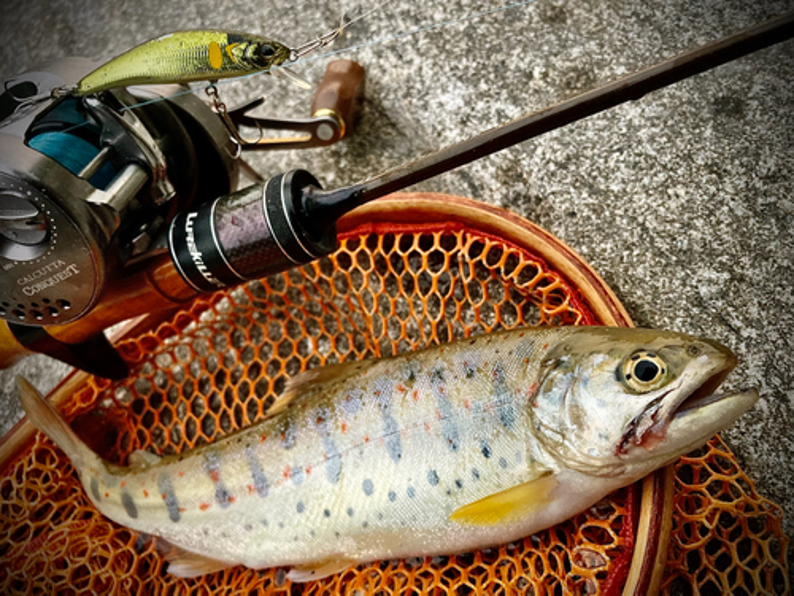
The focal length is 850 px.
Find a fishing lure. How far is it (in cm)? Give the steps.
Location: (197, 59)
Edge pixels: (70, 91), (340, 30)
Size in pixels = sqrt((340 - 70)^2 + (91 - 30)^2) = 277 px
True size ≈ 6.3 cm
Distance from the camera = focal length * true size / size in pixels = 850 * 6.3 / 277 = 19.3 cm
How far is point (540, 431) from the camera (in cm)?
19.1
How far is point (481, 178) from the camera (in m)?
0.272
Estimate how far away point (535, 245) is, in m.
0.221
